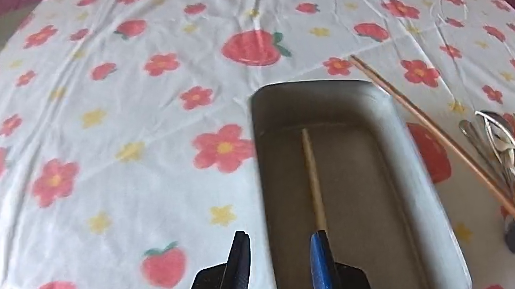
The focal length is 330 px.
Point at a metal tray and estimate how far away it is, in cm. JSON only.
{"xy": [387, 221], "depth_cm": 25.5}
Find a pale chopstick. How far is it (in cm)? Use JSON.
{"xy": [366, 69], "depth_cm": 37.3}
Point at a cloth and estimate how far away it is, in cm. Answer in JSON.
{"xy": [95, 173], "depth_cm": 27.0}
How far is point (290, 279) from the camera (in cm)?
22.4
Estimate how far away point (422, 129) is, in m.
0.321
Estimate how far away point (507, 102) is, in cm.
36.2
